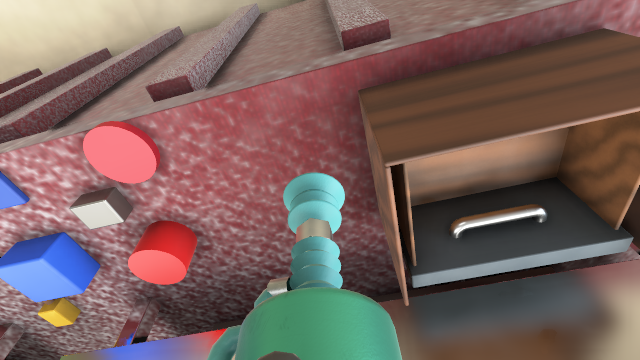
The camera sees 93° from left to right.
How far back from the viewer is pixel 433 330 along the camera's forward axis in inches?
13.38

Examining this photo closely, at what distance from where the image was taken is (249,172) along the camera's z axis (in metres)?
0.380

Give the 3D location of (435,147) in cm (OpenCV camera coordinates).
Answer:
(7.9, -2.2, 20.9)

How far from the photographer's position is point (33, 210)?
15.91 inches

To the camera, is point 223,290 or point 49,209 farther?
point 223,290

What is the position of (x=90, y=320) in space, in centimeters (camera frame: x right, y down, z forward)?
(-42.3, 25.9, 56.5)

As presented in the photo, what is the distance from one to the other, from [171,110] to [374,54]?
220 mm

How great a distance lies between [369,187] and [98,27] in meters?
1.054

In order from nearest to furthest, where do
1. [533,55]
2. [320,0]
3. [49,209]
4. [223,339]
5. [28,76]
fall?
[223,339] < [533,55] < [49,209] < [320,0] < [28,76]

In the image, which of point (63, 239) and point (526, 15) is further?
point (63, 239)

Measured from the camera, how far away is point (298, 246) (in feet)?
0.322

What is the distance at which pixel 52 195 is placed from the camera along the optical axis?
39.0cm

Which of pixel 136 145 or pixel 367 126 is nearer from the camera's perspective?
pixel 367 126

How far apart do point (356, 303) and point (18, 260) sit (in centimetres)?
52.2

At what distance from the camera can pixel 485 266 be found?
12.35 inches

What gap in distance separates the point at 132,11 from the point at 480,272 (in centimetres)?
113.6

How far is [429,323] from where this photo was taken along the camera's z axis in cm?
34.7

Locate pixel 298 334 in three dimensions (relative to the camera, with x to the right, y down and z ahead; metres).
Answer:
(-0.004, 0.031, 0.061)

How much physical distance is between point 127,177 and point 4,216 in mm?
204

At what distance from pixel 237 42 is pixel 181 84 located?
283mm

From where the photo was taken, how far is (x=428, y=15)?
44.2cm

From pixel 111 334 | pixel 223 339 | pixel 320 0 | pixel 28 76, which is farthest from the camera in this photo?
pixel 28 76

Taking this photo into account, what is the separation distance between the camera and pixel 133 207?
0.407 metres
